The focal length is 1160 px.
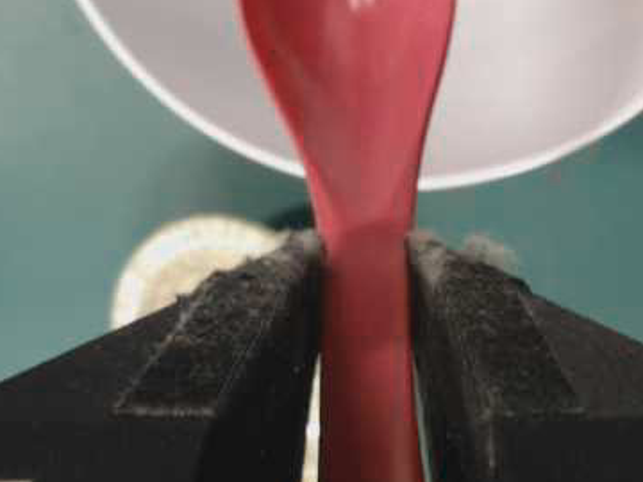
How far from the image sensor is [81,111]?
30.4 centimetres

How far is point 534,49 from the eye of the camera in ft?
0.830

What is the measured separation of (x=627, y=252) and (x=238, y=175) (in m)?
0.100

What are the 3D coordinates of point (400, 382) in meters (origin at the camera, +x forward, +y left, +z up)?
(0.155, -0.011, -0.019)

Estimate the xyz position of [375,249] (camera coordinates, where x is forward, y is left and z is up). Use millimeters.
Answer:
(164, -8, -1)

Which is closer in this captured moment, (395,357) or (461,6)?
(395,357)

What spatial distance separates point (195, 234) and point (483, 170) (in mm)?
87

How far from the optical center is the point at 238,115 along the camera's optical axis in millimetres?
236

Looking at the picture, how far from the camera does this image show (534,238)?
0.286 meters

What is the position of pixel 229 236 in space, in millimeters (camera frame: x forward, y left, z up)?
(277, 22, 1)

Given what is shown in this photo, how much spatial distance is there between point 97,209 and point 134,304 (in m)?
0.037

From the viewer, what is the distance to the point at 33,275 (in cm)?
32.4

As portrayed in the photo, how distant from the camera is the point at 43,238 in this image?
31.9cm

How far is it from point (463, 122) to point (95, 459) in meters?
0.168

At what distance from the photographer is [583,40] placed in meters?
0.246

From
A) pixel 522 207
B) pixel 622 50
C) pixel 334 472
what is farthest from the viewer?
pixel 522 207

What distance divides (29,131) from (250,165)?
0.062 m

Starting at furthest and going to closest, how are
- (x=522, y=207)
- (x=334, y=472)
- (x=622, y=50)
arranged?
1. (x=522, y=207)
2. (x=622, y=50)
3. (x=334, y=472)

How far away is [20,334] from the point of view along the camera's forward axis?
33.2 centimetres

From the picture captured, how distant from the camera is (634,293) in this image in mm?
284

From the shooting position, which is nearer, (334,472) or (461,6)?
(334,472)

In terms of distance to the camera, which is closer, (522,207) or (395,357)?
(395,357)

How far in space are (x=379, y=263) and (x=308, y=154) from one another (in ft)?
0.070
